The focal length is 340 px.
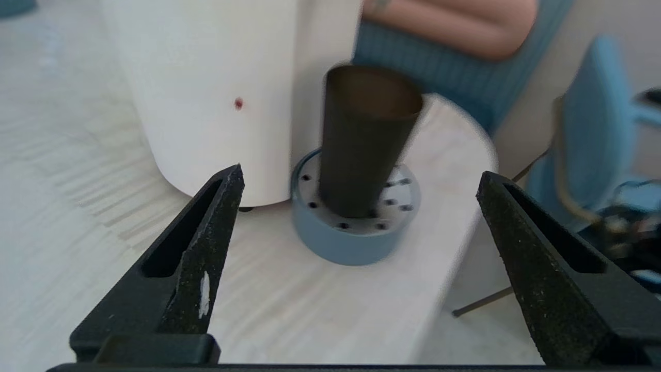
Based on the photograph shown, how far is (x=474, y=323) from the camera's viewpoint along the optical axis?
1.102 meters

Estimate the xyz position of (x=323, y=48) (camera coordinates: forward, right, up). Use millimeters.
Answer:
(263, -5, 113)

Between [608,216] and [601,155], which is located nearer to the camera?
[608,216]

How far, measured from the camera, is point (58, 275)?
11.25 inches

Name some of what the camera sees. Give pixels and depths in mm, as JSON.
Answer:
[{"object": "cup", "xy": [364, 138], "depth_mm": 233}]

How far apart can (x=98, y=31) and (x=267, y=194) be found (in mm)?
518

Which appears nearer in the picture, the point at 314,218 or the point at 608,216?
the point at 314,218

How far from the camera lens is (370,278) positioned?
319 mm

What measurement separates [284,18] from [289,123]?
0.272 ft

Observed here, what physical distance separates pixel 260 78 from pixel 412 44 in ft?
3.583

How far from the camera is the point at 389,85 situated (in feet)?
0.861

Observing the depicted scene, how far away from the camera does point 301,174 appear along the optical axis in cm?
33.0

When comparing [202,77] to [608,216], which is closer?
[202,77]

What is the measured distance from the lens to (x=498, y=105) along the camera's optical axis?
118.6 cm

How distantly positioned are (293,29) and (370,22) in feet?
3.577

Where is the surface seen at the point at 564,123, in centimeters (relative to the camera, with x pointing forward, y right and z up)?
(89.1, 62.9, 18.4)

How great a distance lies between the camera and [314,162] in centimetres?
34.5

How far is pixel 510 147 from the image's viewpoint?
1.277 meters
